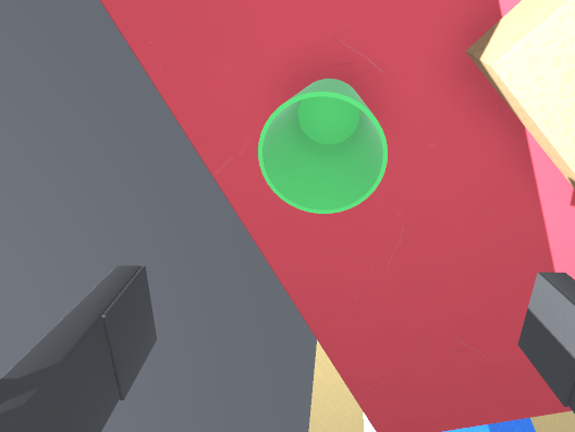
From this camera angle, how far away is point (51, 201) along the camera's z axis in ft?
1.274

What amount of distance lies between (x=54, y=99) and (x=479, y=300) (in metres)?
0.527

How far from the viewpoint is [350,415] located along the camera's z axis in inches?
72.57

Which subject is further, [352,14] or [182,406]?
[182,406]

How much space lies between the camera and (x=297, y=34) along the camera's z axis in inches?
12.56

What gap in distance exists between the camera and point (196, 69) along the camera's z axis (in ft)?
1.135

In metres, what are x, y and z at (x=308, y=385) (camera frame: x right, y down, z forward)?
(0.043, 0.335, 0.757)

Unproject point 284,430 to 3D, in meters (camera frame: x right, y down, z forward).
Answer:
(-0.004, 0.348, 0.624)

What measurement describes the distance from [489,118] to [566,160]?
0.078m

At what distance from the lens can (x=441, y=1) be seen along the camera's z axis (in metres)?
0.292

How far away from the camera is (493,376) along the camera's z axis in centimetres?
49.5

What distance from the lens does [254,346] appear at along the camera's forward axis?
0.627 meters

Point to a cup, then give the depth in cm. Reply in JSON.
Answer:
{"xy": [322, 148], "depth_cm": 35.3}

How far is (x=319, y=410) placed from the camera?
6.089 ft

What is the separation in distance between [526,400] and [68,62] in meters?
0.733

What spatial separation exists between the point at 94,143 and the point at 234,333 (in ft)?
1.073
